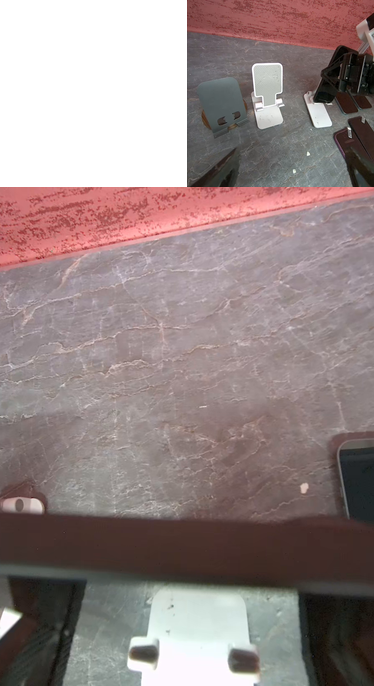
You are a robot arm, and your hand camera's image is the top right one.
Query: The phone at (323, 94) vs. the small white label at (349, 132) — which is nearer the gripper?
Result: phone
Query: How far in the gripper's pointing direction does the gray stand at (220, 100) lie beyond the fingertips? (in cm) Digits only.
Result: 11.8
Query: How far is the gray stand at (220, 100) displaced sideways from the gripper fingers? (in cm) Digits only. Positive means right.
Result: -13.9
